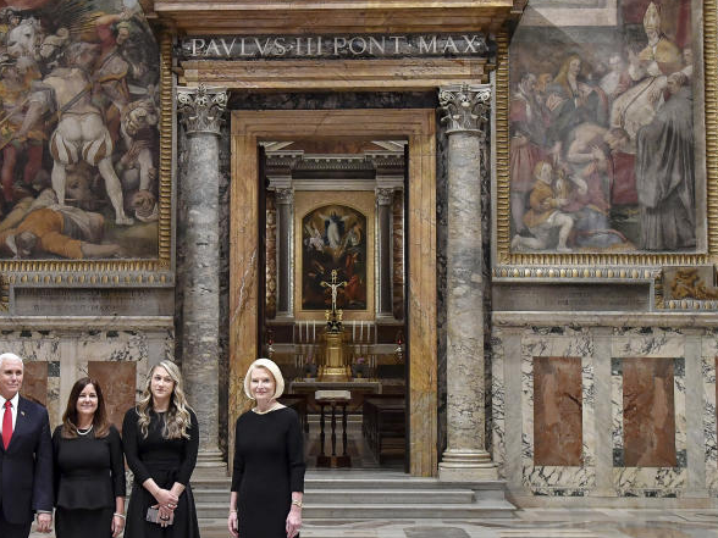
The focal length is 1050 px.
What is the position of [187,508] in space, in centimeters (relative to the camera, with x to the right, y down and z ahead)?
(-86, 120, 521)

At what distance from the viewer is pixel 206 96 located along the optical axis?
11510 mm

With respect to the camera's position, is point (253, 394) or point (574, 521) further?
point (574, 521)

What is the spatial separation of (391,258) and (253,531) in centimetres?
1597

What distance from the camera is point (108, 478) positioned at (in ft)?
17.2

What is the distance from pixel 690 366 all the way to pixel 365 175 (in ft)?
35.2

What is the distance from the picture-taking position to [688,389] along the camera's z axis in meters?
11.6

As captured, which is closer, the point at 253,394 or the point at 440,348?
the point at 253,394

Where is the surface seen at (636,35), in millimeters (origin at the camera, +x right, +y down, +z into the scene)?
(3248, -2726, 12390)

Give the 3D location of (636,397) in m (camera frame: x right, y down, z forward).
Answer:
(3.07, 1.42, 11.60)

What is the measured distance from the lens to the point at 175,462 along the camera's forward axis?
5202 mm

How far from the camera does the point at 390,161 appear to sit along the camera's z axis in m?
20.6

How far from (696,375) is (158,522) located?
8019 millimetres

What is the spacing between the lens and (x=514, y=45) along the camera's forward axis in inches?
487

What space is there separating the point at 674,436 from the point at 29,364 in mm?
7232

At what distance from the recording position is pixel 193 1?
37.1 ft

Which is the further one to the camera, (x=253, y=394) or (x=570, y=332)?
(x=570, y=332)

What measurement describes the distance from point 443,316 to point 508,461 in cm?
178

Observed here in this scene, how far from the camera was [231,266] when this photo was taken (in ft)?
37.7

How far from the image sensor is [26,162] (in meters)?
12.2

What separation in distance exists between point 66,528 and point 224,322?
6.36m
